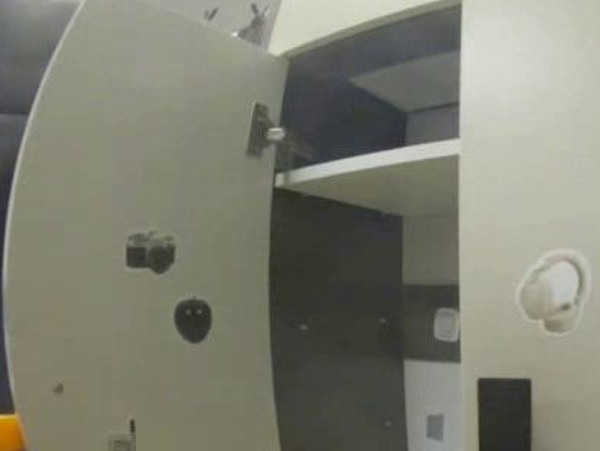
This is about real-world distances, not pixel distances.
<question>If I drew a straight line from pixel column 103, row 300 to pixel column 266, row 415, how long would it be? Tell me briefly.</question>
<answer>About 0.208 meters apart.</answer>
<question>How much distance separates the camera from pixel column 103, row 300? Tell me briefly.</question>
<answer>Depth: 0.355 meters.</answer>
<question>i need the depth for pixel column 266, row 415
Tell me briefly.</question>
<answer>Roughly 0.448 meters.</answer>
